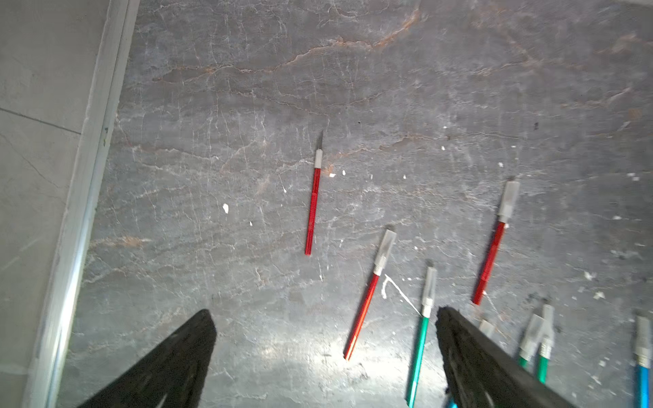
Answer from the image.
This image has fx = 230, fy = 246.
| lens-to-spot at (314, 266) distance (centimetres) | 26 |
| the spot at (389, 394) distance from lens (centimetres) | 26 |
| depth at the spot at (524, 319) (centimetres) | 27 |
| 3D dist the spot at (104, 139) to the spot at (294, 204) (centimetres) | 24 |
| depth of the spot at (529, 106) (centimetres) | 28 |
